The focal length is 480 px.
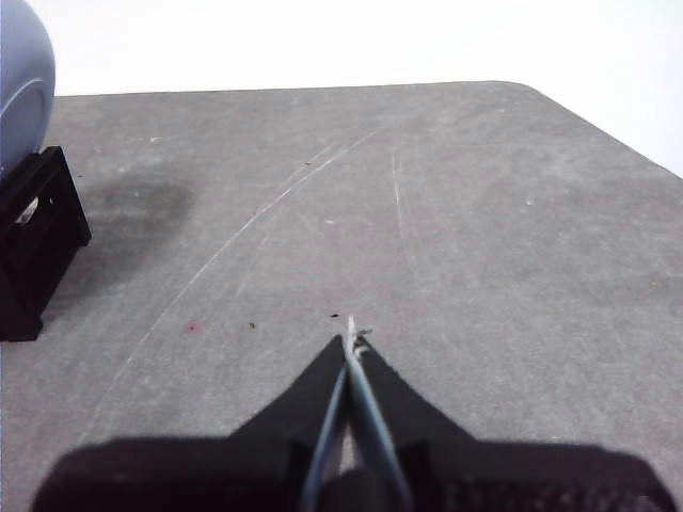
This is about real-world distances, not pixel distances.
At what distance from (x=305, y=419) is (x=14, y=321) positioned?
0.896 ft

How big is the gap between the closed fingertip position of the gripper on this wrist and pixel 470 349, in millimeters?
173

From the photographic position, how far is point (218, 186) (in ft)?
1.518

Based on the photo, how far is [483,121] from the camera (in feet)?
2.054

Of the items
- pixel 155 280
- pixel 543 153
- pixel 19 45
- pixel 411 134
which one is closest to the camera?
pixel 19 45

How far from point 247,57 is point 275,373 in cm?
56.4

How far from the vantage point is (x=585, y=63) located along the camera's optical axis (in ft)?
2.442

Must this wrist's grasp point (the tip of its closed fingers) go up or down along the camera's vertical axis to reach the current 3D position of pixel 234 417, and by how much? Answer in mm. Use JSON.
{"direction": "down", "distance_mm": 58}

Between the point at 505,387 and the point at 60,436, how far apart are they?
9.03 inches

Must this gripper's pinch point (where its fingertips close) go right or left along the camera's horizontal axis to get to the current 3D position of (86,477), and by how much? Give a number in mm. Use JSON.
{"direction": "left", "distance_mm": 28}

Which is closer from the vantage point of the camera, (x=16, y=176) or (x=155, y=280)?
(x=16, y=176)

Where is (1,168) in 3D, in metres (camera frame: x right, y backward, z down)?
(-0.185, -0.255, -0.046)

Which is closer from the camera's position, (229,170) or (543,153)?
(229,170)

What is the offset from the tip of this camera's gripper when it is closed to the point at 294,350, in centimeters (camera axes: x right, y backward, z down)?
(-3.3, -15.2, 3.1)

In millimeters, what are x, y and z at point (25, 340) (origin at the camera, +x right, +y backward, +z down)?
(-194, -288, 51)

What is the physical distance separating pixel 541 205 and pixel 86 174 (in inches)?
17.21

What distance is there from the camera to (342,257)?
365mm

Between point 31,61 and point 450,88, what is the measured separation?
606mm

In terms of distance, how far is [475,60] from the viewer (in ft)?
2.438

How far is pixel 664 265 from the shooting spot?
14.33 inches

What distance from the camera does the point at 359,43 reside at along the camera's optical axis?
2.326 ft

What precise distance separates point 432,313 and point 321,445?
0.238 meters

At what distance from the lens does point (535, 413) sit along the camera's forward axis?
25.2 centimetres

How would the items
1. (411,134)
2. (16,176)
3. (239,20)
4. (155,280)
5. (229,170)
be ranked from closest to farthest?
1. (16,176)
2. (155,280)
3. (229,170)
4. (411,134)
5. (239,20)

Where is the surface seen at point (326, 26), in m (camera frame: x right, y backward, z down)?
(-0.034, -0.689, -0.326)

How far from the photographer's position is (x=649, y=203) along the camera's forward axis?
446 millimetres

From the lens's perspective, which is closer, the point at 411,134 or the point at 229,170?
the point at 229,170
